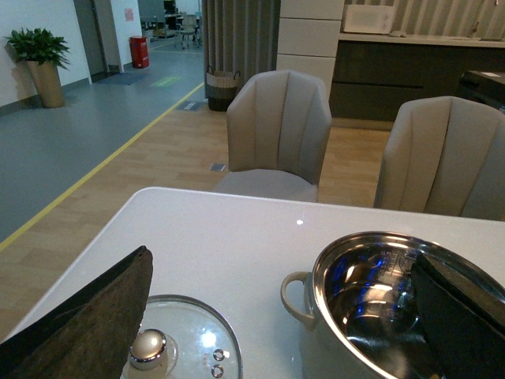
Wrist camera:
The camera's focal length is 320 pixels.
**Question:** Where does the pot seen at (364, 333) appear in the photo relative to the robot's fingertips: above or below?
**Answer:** Below

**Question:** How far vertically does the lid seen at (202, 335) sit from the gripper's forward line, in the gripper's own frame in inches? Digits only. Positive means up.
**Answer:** -13.4

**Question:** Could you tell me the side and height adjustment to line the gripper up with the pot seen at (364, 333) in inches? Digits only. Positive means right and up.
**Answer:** [+5.7, -12.2]

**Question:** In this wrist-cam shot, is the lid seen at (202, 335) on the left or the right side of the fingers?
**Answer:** left

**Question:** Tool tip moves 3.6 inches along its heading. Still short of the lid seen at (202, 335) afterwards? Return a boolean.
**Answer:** True

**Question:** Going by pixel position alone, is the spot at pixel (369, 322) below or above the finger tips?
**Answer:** Below

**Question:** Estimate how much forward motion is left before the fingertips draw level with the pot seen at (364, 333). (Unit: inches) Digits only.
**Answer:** 7.8

